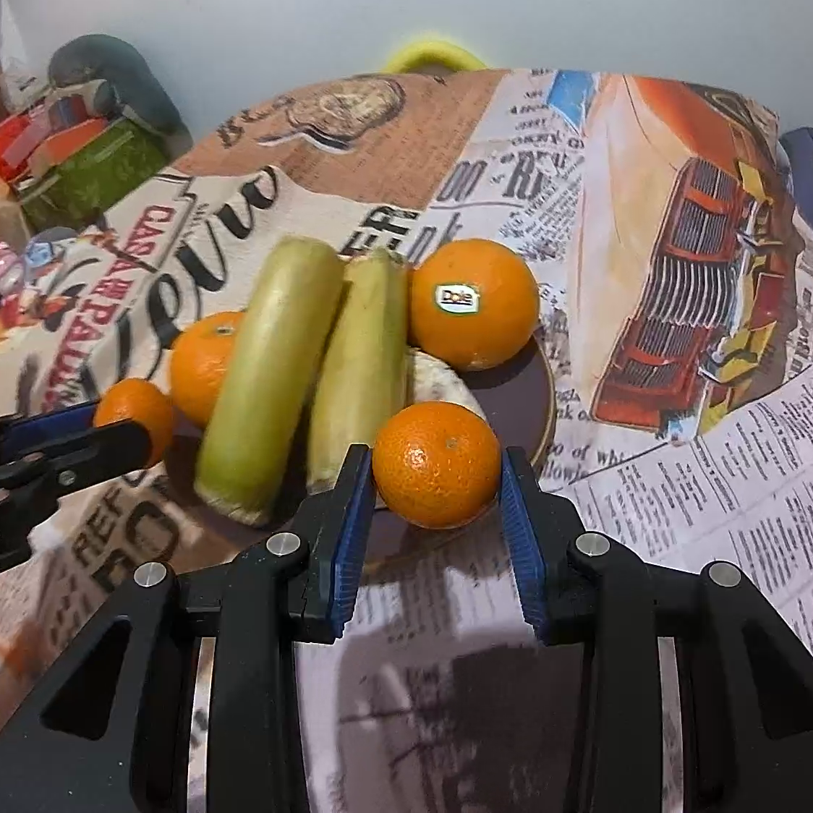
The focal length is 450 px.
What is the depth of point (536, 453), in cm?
17.5
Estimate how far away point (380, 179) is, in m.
0.368
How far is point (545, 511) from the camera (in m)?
0.090
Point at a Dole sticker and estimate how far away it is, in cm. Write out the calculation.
Position in the image: (455, 299)
Edges: (435, 299), (479, 299)
Apparent size = 479 − 435 = 44 px
Physical size ≈ 2.0 cm
Depth = focal length × physical size ÷ apparent size = 450 × 2.0 ÷ 44 = 20.5 cm
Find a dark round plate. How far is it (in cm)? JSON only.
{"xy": [516, 393], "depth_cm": 21.0}
